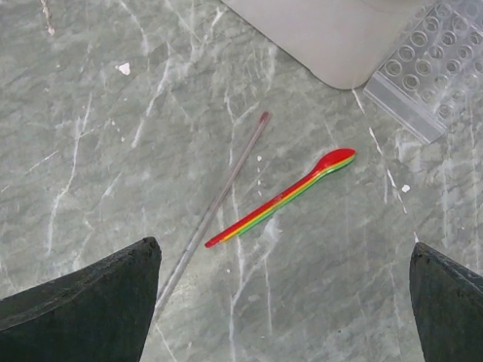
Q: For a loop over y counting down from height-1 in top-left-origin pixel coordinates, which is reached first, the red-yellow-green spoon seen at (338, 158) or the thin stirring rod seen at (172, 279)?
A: the thin stirring rod
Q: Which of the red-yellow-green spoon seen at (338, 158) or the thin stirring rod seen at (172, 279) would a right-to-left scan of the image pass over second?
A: the thin stirring rod
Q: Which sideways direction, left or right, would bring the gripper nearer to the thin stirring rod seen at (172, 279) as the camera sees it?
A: left
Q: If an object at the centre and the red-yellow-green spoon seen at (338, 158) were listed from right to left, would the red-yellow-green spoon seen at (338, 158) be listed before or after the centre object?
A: before
